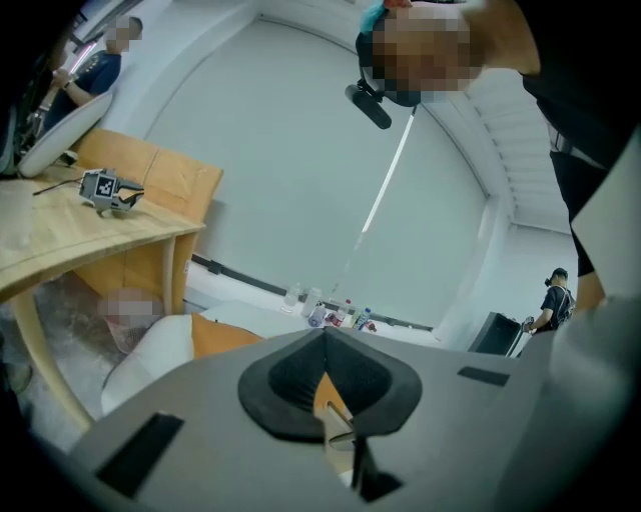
the point at (185, 213) depth value: 54 cm
the point at (438, 155) depth value: 108 cm
the point at (449, 230) depth value: 131 cm
